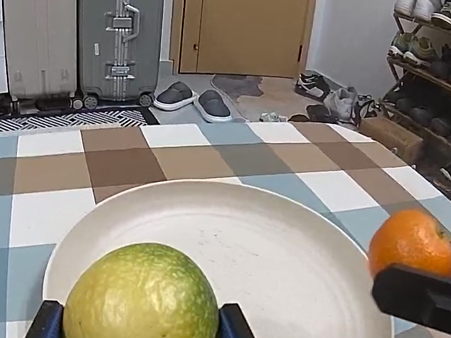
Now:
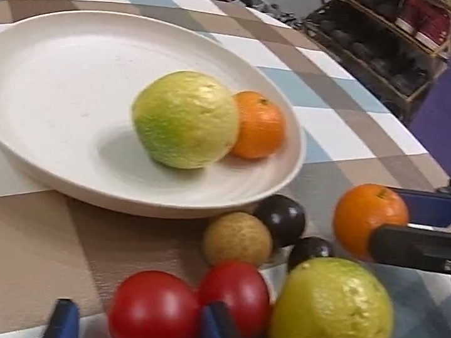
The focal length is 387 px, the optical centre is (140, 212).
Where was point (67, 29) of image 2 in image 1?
[147, 206]
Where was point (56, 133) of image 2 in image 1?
out of view
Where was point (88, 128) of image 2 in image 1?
out of view
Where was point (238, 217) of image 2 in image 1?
out of view
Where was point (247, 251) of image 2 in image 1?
out of view
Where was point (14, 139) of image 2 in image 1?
out of view
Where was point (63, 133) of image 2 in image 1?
out of view
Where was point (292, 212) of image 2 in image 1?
out of view
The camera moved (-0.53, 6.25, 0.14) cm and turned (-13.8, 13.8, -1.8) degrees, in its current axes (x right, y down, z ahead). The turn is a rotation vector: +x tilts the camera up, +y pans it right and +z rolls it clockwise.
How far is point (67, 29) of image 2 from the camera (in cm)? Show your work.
Match in image 1: (147, 206)
Lens distortion: too large to triangulate
Depth ~ 25.6 cm
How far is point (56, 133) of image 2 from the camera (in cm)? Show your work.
Match in image 1: out of view, so can't triangulate
Depth ~ 19.8 cm
